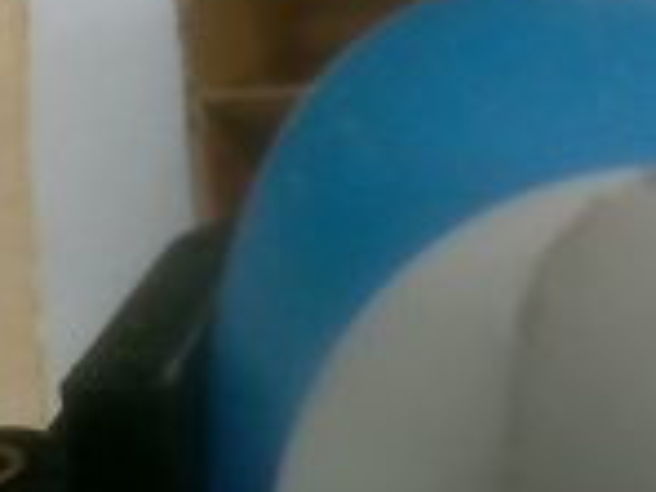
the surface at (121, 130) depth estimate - 445 mm.
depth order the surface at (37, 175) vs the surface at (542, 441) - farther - The surface at (37, 175).
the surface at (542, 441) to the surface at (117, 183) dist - 404 mm.
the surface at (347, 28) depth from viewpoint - 418 mm.
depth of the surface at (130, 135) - 444 mm.
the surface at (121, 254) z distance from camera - 440 mm.
